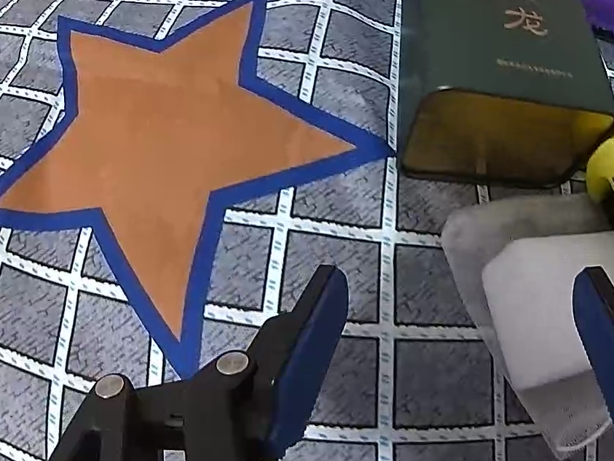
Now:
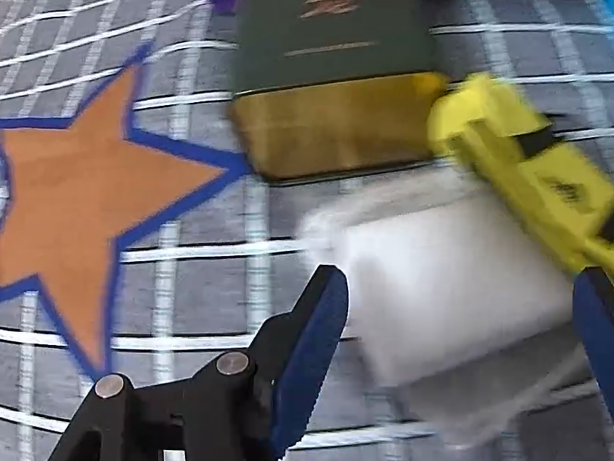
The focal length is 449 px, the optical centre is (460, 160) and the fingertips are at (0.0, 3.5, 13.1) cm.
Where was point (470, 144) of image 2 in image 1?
out of view
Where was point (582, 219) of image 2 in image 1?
out of view
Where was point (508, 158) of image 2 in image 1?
out of view
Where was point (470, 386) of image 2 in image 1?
[573, 395]
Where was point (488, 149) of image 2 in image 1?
out of view
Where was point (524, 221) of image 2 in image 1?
out of view
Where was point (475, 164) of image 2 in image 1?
out of view
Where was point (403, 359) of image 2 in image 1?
[529, 365]
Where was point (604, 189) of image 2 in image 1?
out of view
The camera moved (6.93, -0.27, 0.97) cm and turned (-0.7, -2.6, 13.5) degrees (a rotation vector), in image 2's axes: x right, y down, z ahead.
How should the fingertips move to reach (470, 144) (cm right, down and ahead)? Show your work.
Match in image 1: out of view, so can't triangulate
Depth by eye ≈ 15.0 cm
Right of the camera = (x - centre x) × depth / focal length = (470 - 460) × 15.0 / 449 = 0.3 cm
Down from the camera = (y - centre y) × depth / focal length = (144 - 160) × 15.0 / 449 = -0.5 cm
Offset = (right, down, depth) - fingertips = (0.3, -0.5, 15.0) - (0.0, 3.5, 13.1) = (0.3, -4.0, 1.9) cm
Is that point where the fingertips would close? no
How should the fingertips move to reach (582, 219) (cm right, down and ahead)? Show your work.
Match in image 1: out of view, so can't triangulate
Depth by eye ≈ 15.0 cm
Right of the camera = (x - centre x) × depth / focal length = (582 - 460) × 15.0 / 449 = 4.1 cm
Down from the camera = (y - centre y) × depth / focal length = (219 - 160) × 15.0 / 449 = 2.0 cm
Offset = (right, down, depth) - fingertips = (4.1, 2.0, 15.0) - (0.0, 3.5, 13.1) = (4.1, -1.5, 1.9) cm
Is that point where the fingertips would close? no
